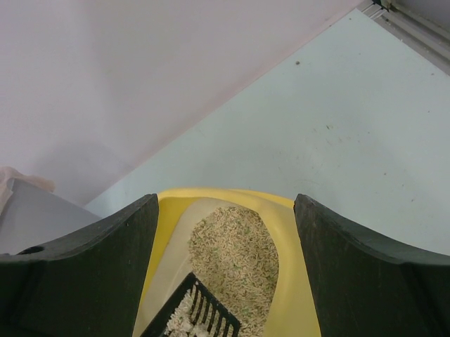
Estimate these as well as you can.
**The gripper must shift which way to line up with the black litter scoop, left or right?**
left

**The shallow yellow plastic litter box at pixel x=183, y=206 — how far ahead of the fingertips along the approach axis (centimetres)? Leave out the unit.**
14.0

**The shallow yellow plastic litter box sideways from the fingers: how far (centimetres)? Leave out the unit. Use signs: + is right.**
-6.6

